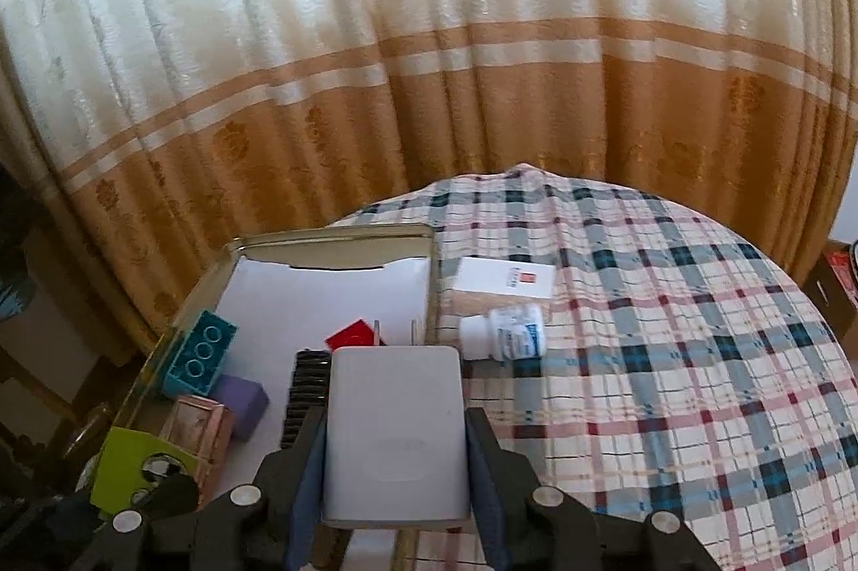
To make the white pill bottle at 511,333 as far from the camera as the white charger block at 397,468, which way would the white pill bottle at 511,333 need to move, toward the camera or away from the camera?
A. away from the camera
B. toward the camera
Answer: B.
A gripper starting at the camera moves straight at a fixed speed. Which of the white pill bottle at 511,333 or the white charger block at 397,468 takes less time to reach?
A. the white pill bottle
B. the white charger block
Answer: B.
